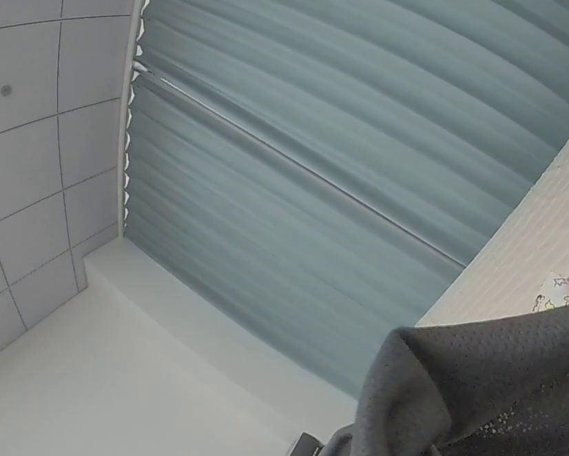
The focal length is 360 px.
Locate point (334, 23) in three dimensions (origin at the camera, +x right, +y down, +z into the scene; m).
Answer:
(0.205, -0.988, 1.592)

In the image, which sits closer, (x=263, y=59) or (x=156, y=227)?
(x=263, y=59)

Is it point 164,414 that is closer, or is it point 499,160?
point 499,160

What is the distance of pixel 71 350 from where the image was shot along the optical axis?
278.9cm

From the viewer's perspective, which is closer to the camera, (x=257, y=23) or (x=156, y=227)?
(x=257, y=23)

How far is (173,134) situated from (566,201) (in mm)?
2370

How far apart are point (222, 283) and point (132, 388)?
3.715ft

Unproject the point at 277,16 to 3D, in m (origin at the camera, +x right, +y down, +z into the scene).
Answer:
(-0.072, -1.088, 1.728)

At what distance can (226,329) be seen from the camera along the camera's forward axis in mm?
2972

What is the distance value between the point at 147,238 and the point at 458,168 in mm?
2661

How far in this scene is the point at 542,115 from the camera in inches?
49.51

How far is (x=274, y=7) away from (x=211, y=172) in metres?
1.14

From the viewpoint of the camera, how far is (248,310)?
9.564 feet

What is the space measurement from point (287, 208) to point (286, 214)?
47mm

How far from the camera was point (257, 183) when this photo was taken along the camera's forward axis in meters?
2.28

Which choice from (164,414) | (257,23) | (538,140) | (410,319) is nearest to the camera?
(538,140)

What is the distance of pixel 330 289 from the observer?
2.35m

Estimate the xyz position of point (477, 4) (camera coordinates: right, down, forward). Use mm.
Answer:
(767, -970, 1225)

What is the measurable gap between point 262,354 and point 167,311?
86.8 cm

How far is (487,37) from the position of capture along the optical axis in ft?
4.13

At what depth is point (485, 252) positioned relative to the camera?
1294mm

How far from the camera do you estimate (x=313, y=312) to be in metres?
2.54

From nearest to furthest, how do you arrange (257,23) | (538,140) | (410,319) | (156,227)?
(538,140) → (257,23) → (410,319) → (156,227)
